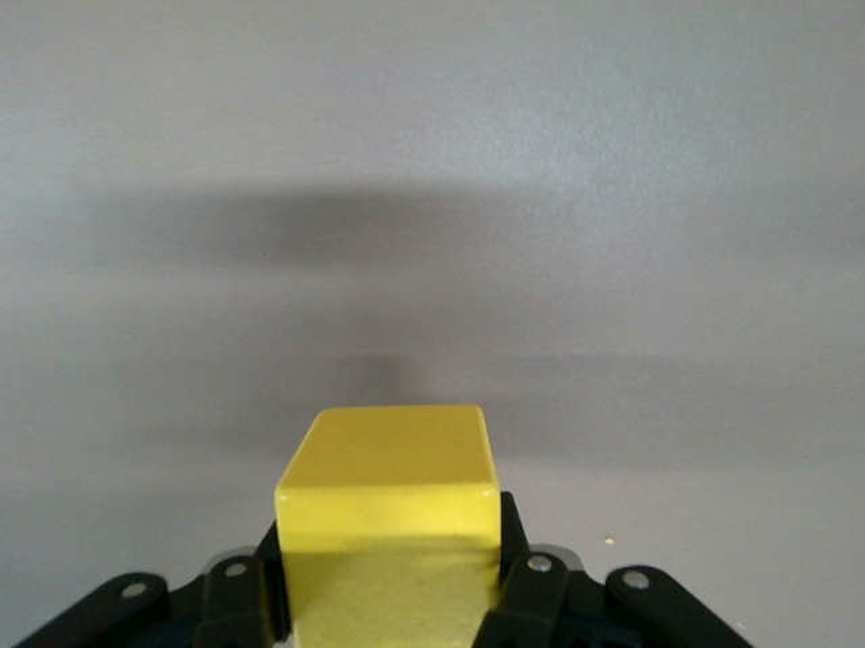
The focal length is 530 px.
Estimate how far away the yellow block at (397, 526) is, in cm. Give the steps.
Actual size ≈ 4.9 cm
Edges: (277, 526), (499, 526)
Size in pixels = 499 - 277 = 222 px
Distance from the camera = focal length * actual size / size in pixels = 530 * 4.9 / 222 = 11.7 cm
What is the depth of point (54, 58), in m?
0.20
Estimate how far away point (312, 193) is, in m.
0.21
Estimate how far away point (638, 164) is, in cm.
19.9
